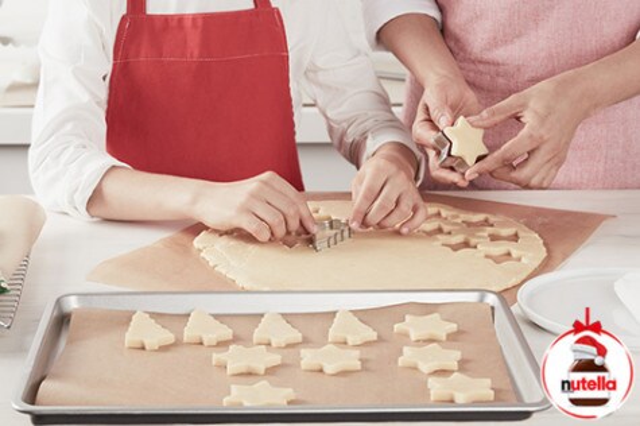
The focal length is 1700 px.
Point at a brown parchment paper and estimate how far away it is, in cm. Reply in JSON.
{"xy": [197, 274], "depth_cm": 176.4}
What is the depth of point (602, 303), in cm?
165.8
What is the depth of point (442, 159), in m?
1.928
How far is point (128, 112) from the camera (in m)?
2.085
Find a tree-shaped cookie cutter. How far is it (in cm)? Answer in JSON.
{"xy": [330, 233], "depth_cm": 186.3}
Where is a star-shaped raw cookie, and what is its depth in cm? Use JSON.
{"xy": [259, 395], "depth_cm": 144.2}
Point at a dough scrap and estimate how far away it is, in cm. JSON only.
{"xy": [386, 255], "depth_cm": 182.4}
